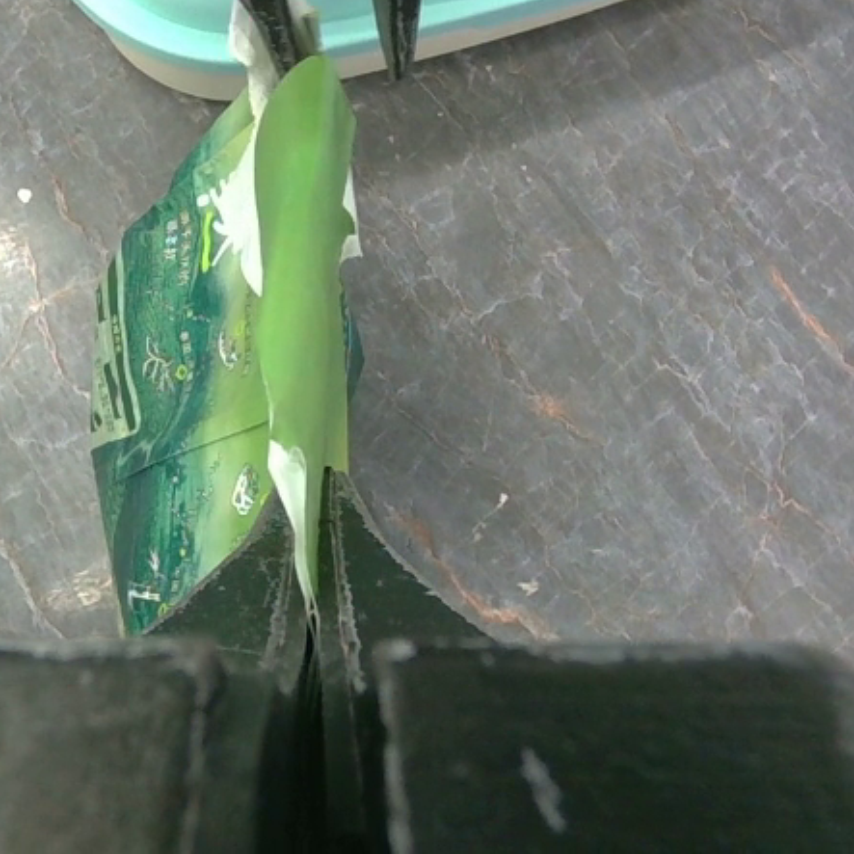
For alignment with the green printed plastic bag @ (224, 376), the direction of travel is left.
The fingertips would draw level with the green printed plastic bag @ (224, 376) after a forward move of 9.2 centimeters.
